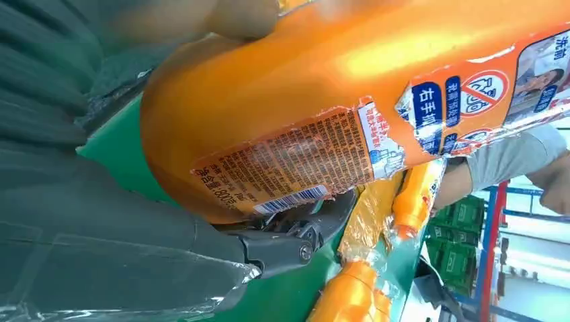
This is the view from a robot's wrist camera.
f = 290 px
In terms of distance to the camera, which is greater: the point at (408, 231) or the point at (262, 288)? Reply in plain English. Answer: The point at (408, 231) is further.
Has the point at (102, 121) got more than 14 cm of space between it and the camera? Reply YES or NO. Answer: YES.
Depth to the point at (124, 173), please. Reply in plain English. Answer: 20.0 cm.
distance camera the point at (478, 159)
Reply in plain English. Answer: 71.8 cm, roughly.
What's the depth to the point at (292, 278)? Reply in plain English. Answer: Looks like 36.0 cm.
If you stretched a string from the point at (406, 239) straight to the point at (478, 159), how long would it be? Reply in plain English. Answer: approx 33.4 cm
